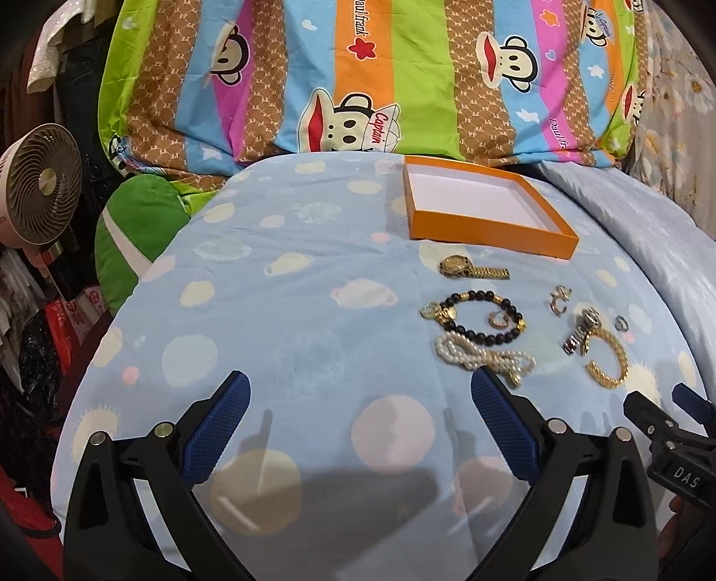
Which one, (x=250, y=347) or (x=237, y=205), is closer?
(x=250, y=347)

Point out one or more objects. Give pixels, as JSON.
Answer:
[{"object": "small round fan", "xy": [40, 188]}]

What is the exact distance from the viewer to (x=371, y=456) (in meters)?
0.129

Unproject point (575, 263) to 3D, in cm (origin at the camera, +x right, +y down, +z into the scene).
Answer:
(26.6, -3.3, 25.8)

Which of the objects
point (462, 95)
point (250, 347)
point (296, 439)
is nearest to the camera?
point (296, 439)

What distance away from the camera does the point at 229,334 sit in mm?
186

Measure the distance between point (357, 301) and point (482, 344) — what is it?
10.0cm

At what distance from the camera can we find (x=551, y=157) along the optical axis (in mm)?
502

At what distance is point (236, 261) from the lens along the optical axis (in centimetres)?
24.8

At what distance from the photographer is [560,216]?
282 millimetres

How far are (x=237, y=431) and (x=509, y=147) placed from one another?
2.250ft

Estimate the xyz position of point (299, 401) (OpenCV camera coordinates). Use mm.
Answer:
(-35, 66, 153)

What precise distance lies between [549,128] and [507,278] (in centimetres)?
64.2

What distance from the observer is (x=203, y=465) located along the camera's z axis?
63mm

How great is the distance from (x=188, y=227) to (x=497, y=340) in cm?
36.0

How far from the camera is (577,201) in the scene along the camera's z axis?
40.7 centimetres

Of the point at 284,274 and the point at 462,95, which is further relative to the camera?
the point at 462,95

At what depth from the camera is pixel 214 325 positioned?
7.52 inches
